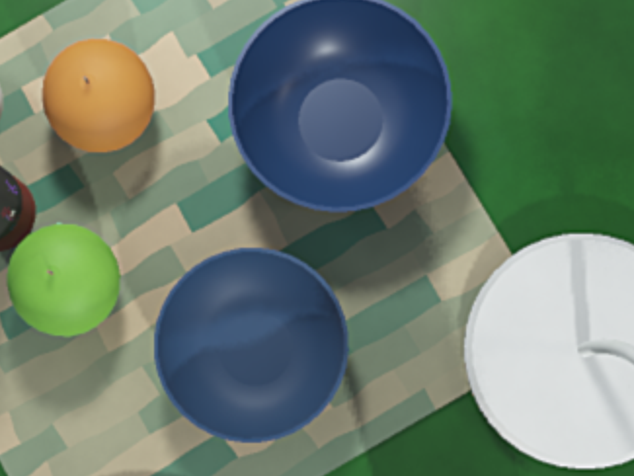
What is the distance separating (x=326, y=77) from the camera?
3.348ft

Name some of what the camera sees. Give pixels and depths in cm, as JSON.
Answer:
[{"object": "bowl", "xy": [250, 344], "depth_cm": 99.2}]

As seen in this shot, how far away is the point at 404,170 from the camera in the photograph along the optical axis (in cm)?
98.5

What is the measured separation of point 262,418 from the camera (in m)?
0.972

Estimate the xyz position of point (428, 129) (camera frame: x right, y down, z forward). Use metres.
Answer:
(0.081, -0.078, 0.987)

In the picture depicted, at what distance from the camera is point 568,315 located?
0.973m

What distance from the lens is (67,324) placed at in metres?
0.946

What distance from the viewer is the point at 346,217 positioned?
1.008 meters

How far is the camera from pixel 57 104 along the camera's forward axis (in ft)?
3.148

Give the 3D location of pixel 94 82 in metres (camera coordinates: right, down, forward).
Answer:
(-0.157, -0.109, 0.953)

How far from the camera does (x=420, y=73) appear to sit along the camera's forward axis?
994mm
